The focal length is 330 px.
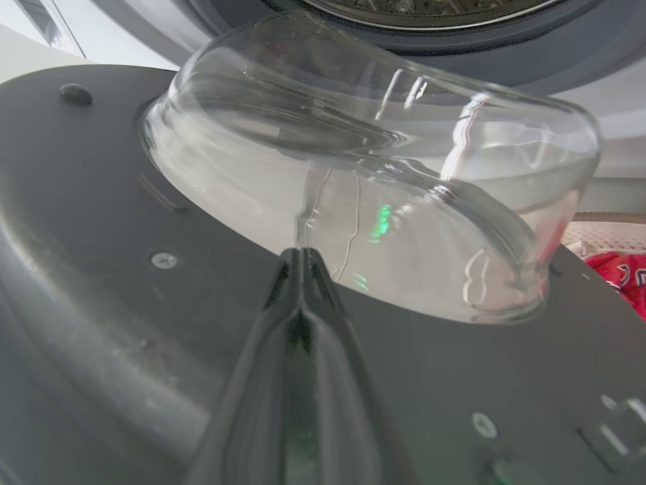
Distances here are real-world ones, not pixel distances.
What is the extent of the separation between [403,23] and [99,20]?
0.327 meters

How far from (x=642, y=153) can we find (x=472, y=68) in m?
0.199

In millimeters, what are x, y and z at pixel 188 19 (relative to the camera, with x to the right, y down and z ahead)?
(-121, -202, 286)

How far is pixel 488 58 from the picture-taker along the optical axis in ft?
1.077

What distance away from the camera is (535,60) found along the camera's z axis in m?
0.284

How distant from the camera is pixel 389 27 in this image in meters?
0.400

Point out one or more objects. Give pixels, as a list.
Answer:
- washing machine door (68, 269)

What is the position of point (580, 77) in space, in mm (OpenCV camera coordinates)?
(202, -130, 269)

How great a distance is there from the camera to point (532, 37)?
0.286m

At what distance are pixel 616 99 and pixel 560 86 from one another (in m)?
0.051

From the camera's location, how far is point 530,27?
0.291 meters

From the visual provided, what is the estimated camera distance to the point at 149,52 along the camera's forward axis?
33.3cm

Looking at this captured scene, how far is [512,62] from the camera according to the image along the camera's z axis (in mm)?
305

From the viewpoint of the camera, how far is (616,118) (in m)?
0.309
